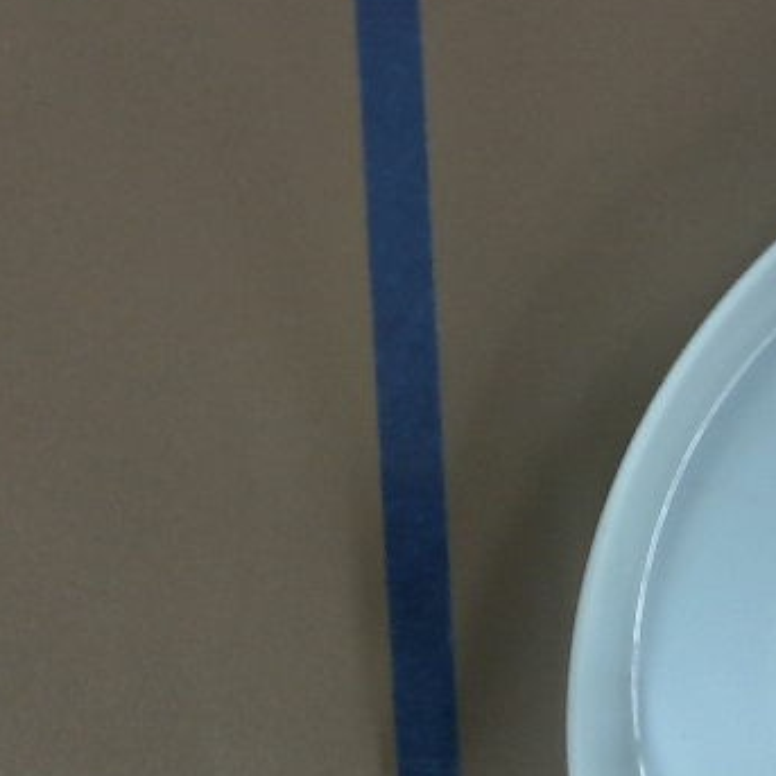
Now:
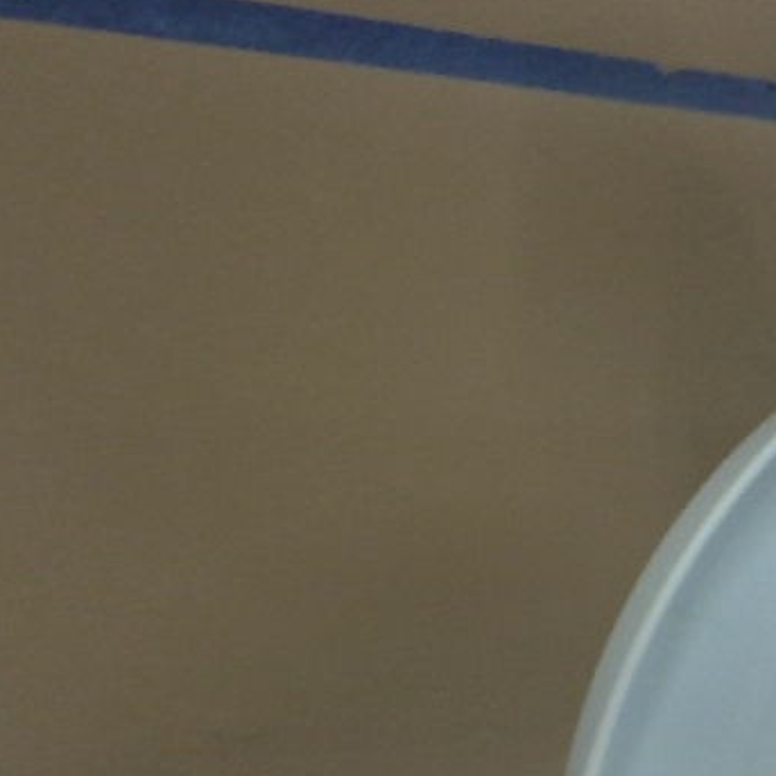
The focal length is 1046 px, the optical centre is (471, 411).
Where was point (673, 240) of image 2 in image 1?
out of view
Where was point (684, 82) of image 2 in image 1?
out of view
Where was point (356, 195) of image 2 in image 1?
out of view
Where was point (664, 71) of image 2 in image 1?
out of view
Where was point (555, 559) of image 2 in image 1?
out of view
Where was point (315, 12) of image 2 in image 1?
out of view
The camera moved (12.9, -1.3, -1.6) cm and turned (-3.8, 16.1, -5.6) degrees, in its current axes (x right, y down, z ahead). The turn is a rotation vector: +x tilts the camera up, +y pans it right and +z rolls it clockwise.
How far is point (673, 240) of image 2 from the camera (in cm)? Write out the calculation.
In image 1: out of view, so can't triangulate
Estimated depth ≈ 25.1 cm
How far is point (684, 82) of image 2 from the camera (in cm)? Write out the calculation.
In image 1: out of view, so can't triangulate
Estimated depth ≈ 24.1 cm
